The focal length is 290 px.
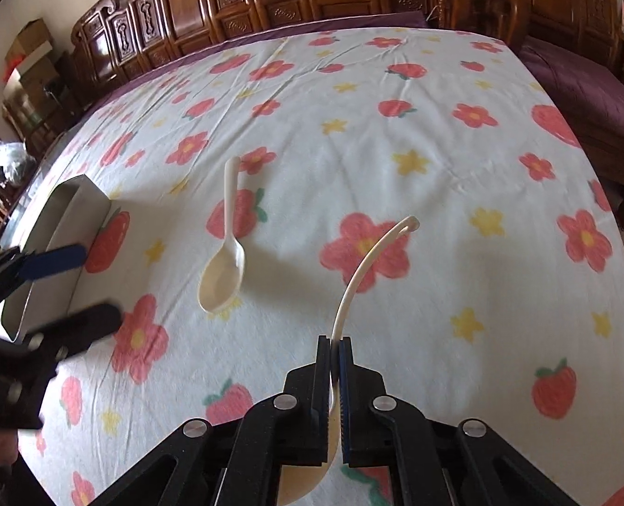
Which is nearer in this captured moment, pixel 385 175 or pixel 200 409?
pixel 200 409

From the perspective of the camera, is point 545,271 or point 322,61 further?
point 322,61

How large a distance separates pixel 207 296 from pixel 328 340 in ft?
0.35

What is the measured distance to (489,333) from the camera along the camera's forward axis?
5.28 inches

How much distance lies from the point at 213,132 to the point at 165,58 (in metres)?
1.34

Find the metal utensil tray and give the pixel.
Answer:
(50,240)

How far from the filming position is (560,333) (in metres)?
0.12

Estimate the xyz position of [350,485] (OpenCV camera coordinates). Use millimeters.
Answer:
(18, 119, 112)

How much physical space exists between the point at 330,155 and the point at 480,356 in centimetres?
18.6

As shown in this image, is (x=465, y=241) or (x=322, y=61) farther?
(x=322, y=61)

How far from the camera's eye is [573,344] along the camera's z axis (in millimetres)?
113

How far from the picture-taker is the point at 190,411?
5.92 inches

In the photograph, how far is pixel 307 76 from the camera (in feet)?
1.06

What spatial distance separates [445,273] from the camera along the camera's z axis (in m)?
0.16

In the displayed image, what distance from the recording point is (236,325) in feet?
0.57

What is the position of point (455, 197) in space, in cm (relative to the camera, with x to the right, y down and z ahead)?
(10.0, -4.1, 18.4)

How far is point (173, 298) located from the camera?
195mm

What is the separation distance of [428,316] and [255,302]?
0.10 metres
